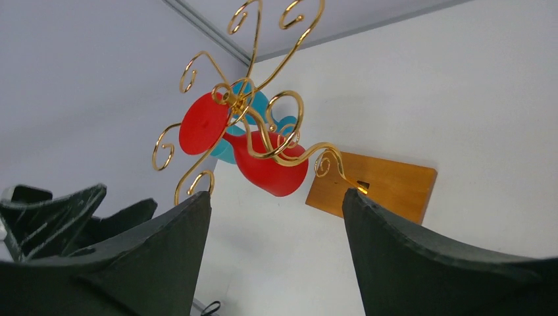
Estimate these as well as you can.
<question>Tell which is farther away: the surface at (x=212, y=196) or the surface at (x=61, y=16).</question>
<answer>The surface at (x=212, y=196)</answer>
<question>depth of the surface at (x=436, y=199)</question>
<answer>0.432m</answer>
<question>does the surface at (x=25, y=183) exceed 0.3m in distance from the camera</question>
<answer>Yes</answer>
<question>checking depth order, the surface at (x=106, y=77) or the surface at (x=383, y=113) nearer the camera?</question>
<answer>The surface at (x=383, y=113)</answer>
